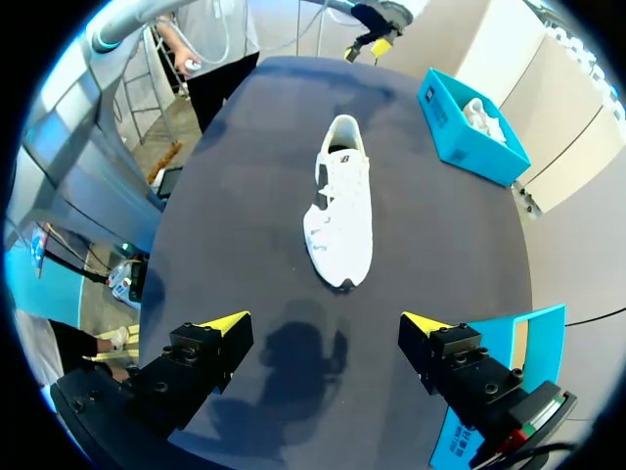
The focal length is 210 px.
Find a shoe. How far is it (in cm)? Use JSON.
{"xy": [337, 220], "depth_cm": 29.4}
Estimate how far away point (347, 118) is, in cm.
33.0
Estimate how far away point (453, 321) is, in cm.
32.6
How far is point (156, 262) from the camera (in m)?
0.31
